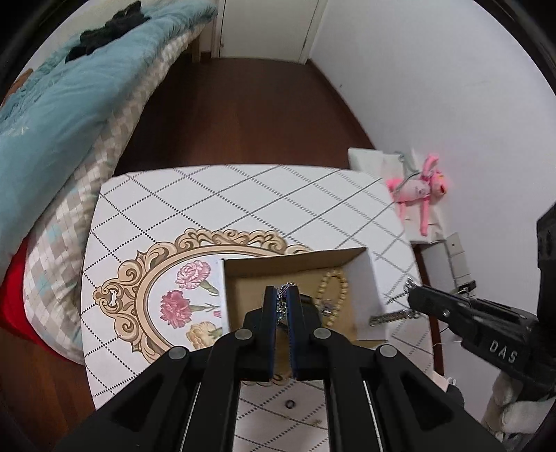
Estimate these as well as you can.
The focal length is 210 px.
As for point (342, 64) and point (231, 276), the farther away is point (342, 64).
The distance from the camera to point (222, 132) comes out to 99.3 centimeters.
Point (214, 69) and point (184, 199) differ in depth, and the closer of them is point (184, 199).
Seen from the camera, point (113, 150) lies at a depth of 33.6 centimeters.
The scene depth at point (273, 67) is 147.8 centimeters.
The real-world distance between point (342, 64) and point (113, 150) is approximately 159.1 centimeters.
The Euclidean distance from point (231, 276) to point (214, 69) measures 184.9 centimeters.
